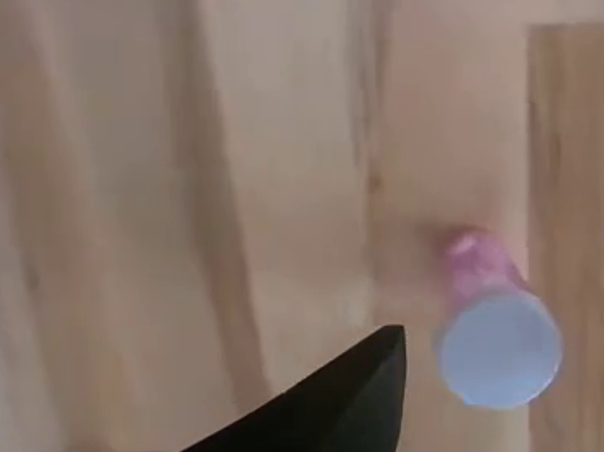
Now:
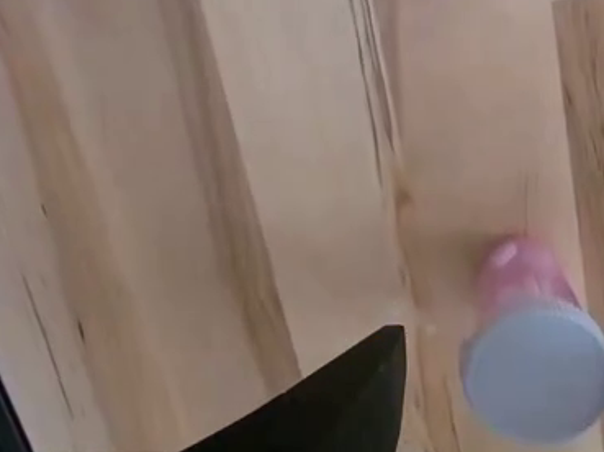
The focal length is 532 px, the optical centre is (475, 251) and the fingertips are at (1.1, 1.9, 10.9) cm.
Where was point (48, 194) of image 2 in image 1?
[12, 157]
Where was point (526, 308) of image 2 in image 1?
[496, 295]
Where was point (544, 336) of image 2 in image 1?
[509, 320]
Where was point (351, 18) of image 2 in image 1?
[345, 17]
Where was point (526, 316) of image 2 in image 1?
[496, 302]
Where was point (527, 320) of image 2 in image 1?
[496, 306]
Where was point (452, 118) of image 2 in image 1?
[427, 116]
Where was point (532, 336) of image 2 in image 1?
[500, 319]
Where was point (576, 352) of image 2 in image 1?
[533, 337]
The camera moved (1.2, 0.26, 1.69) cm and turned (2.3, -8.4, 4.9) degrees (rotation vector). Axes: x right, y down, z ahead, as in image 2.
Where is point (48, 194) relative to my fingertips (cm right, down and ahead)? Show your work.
Match in image 1: (12, 157)
Lens distortion: small
Without the rotation = (12, 157) rotated by (-2.3, 8.4, -4.9) degrees = (131, 220)
Disparity in x = 131 − 48 = 83 px
Pixels from centre = 131 − 475 = -344 px
Depth = (focal length × move right − pixels from centre × move ahead) / disparity = (532 × 1.2 − (-344) × 1.69) / 83 = (638.4 − (-581.36)) / 83 = 1219.76 / 83 = 14.7 cm
Right of the camera ≈ -12.0 cm
Down from the camera ≈ -1.6 cm
From the fingertips = (right, down, depth) − fingertips = (-12.0, -1.6, 14.7) − (1.1, 1.9, 10.9) = (-13.1, -3.5, 3.8) cm
Is that point where the fingertips would close? no
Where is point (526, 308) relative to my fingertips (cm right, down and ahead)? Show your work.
Match in image 1: (496, 295)
Lens distortion: small
Without the rotation = (496, 295) rotated by (-2.3, 8.4, -4.9) degrees = (580, 312)
Disparity in x = 580 − 526 = 54 px
Pixels from centre = 580 − 475 = 105 px
Depth = (focal length × move right − pixels from centre × move ahead) / disparity = (532 × 1.2 − 105 × 1.69) / 54 = (638.4 − 177.45) / 54 = 460.95 / 54 = 8.5 cm
Right of the camera = (x − centre x) × depth / focal length = (526 − 475) × 8.5 / 532 = 0.8 cm
Down from the camera = (y − centre y) × depth / focal length = (308 − 251) × 8.5 / 532 = 0.9 cm
From the fingertips = (right, down, depth) − fingertips = (0.8, 0.9, 8.5) − (1.1, 1.9, 10.9) = (-0.3, -1.0, -2.4) cm
Is that point where the fingertips would close? maybe
